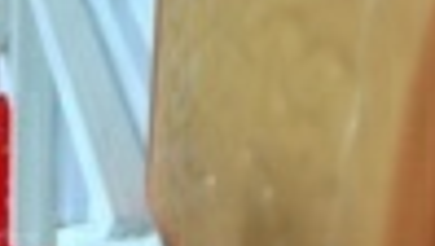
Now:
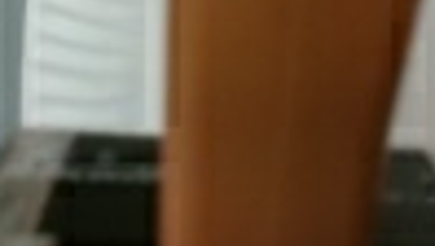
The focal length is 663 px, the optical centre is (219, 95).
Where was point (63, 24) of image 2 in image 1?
out of view
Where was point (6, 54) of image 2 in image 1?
out of view
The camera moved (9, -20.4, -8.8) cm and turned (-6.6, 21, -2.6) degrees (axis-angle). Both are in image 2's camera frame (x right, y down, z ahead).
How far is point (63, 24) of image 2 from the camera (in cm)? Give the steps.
Match in image 1: out of view, so can't triangulate
Depth by eye ~ 18.9 cm
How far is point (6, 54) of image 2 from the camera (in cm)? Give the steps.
Match in image 1: out of view, so can't triangulate
Depth by eye ~ 23.9 cm
